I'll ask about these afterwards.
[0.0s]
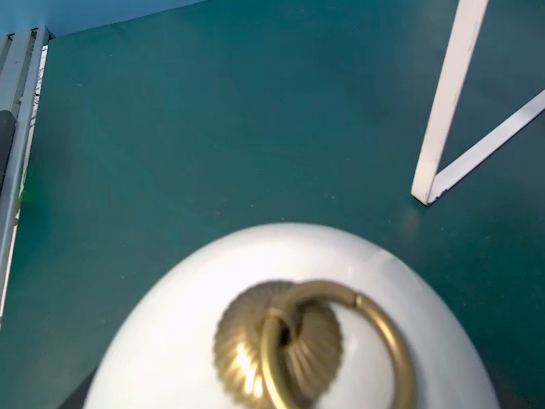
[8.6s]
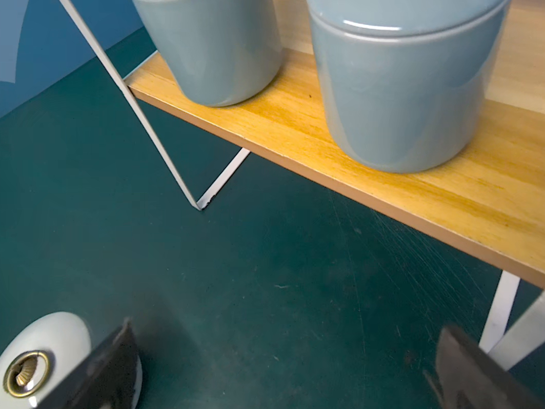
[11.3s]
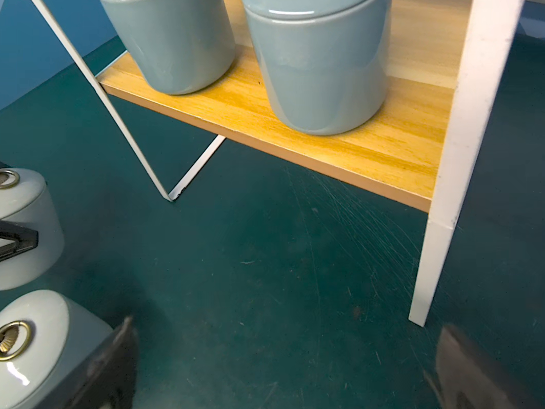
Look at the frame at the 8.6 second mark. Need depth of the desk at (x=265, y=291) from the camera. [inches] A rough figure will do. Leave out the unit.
13
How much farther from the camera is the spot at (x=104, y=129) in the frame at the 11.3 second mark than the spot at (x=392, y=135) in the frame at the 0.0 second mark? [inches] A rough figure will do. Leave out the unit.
10
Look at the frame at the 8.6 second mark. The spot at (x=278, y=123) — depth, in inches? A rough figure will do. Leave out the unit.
8
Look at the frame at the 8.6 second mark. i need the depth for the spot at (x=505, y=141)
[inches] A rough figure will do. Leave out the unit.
7
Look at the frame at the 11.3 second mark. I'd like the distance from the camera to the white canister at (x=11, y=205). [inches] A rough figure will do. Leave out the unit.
11
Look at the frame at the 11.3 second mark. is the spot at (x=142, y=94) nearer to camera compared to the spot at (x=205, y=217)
Yes.
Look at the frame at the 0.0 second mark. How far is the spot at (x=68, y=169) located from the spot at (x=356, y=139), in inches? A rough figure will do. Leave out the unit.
9
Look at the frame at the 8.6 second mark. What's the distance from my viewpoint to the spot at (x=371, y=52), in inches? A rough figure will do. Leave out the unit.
5
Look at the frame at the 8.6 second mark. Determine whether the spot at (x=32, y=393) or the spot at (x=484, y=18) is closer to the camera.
spot at (x=484, y=18)
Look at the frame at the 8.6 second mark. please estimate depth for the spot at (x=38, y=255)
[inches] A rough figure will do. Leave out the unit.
16
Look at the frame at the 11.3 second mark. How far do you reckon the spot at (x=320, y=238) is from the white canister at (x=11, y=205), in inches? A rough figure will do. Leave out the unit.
11
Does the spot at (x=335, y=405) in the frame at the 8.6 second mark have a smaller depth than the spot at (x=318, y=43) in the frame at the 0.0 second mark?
Yes.
